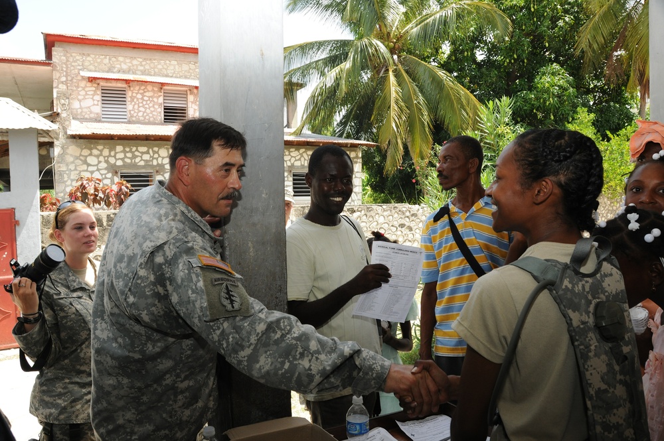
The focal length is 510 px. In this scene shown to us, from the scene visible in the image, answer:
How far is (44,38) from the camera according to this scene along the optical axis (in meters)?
13.3

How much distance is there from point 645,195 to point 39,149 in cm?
1587

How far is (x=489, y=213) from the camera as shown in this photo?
3355mm

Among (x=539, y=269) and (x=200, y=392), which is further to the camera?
(x=200, y=392)

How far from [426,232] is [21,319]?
249 centimetres

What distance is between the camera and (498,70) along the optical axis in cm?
1805

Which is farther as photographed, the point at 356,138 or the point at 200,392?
the point at 356,138

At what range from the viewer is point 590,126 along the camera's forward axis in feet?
49.3

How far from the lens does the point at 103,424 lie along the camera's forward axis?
2059 mm

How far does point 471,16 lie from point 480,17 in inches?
18.2

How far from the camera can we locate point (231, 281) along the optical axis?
1840 mm

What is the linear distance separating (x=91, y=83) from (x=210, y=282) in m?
14.3

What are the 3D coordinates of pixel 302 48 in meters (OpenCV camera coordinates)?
(-1.01, -5.89, 17.53)

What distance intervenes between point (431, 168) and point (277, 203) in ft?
48.2

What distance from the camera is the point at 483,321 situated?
1454mm

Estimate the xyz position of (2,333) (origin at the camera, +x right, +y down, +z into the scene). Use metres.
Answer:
(-4.61, 1.59, 7.21)

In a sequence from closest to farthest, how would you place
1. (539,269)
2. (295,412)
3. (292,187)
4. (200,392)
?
(539,269), (200,392), (295,412), (292,187)

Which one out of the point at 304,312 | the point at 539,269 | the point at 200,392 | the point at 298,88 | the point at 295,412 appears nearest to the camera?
the point at 539,269

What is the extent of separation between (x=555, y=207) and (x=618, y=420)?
2.06 ft

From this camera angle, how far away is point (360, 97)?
58.0 ft

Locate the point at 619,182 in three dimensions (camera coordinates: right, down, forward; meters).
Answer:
(7.38, -0.99, 13.21)

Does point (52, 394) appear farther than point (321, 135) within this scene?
No

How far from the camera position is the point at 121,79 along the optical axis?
14.2 meters
